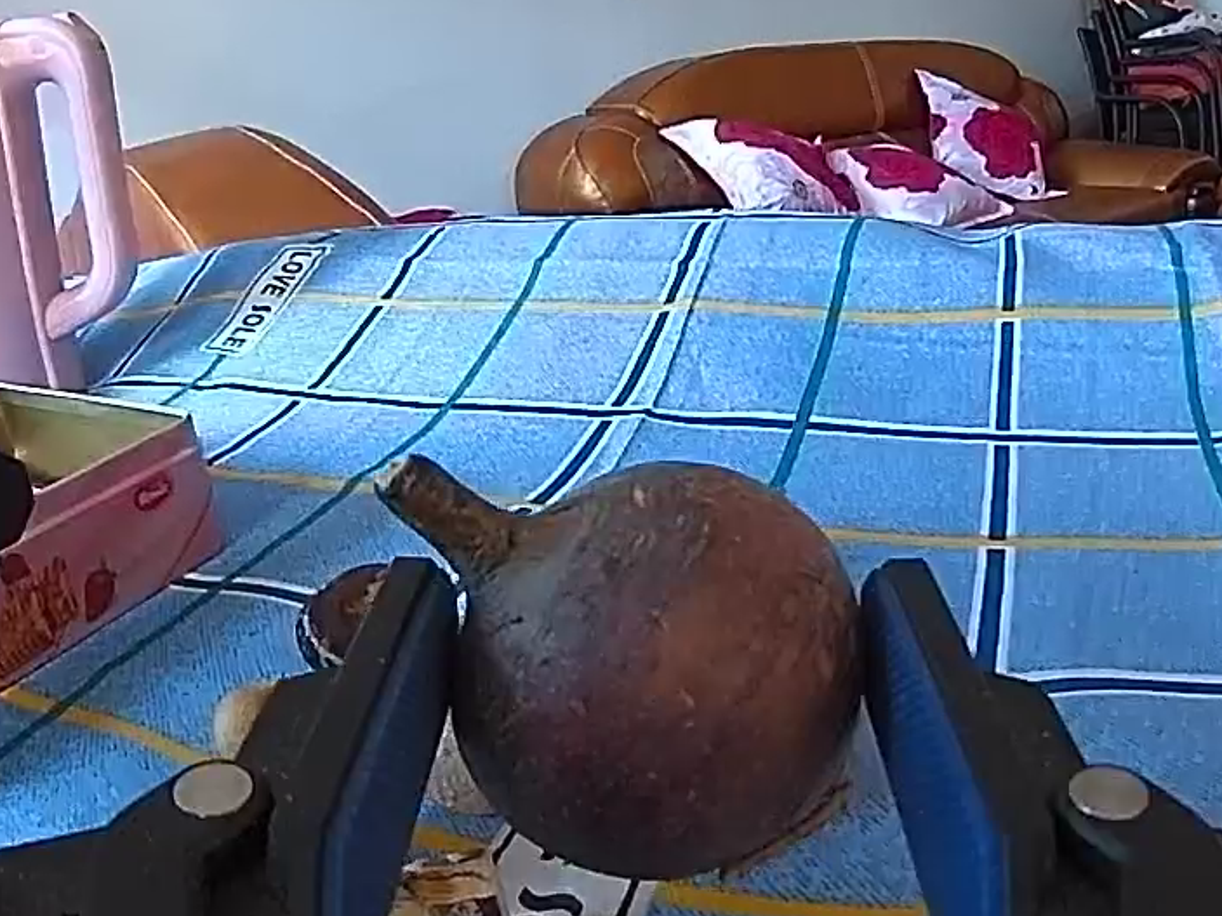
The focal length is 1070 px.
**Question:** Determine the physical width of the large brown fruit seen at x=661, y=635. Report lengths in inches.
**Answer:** 1.7

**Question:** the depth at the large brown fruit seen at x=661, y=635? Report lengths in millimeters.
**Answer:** 101

